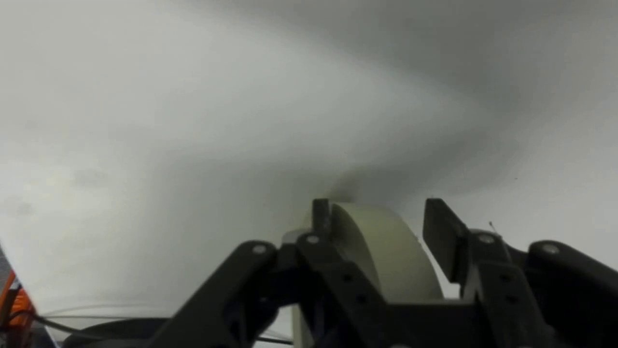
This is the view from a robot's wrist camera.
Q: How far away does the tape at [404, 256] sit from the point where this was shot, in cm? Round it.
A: 16 centimetres from the camera.
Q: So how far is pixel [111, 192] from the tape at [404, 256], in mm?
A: About 143 millimetres apart.
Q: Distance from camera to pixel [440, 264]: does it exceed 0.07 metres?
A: yes
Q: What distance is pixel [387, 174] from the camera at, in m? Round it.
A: I'd say 0.19 metres.
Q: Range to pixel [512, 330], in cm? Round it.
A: Depth: 8 centimetres.
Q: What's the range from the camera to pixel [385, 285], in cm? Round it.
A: Roughly 14 centimetres from the viewpoint.
